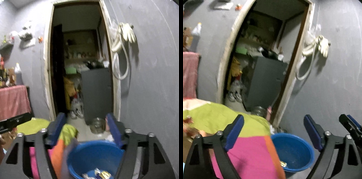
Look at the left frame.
Operator: Using depth, how far is the basin at (92, 154) from the point at (79, 133)?
Robot: 74.3 centimeters
Operator: Check the photo: how much farther is the basin at (92, 154) than the point at (143, 140)?
Robot: 31.5 centimeters
Operator: Guess how far the point at (126, 54) is from the lens.
Robot: 65.6 centimeters
